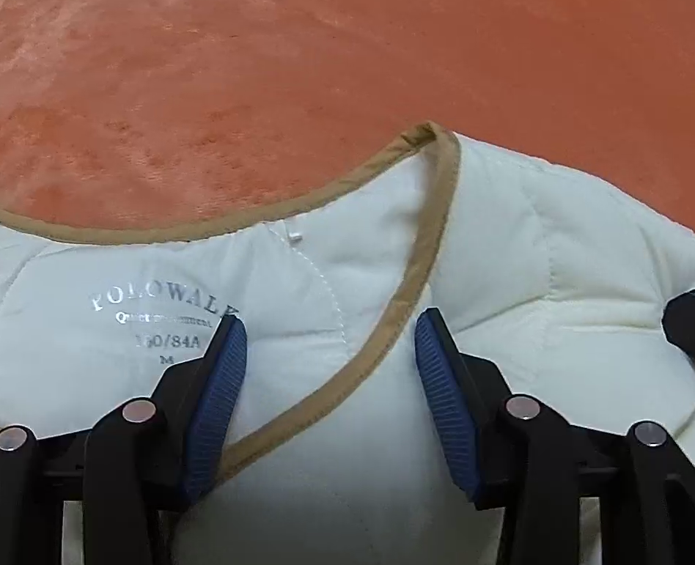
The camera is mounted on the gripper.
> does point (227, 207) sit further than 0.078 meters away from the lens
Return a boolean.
true
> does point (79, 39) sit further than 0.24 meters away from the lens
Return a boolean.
false
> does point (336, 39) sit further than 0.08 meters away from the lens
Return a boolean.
true
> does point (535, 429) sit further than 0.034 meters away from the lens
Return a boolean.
true
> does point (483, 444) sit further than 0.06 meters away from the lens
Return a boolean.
true
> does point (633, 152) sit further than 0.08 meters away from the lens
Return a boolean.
true
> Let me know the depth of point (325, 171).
0.142 meters
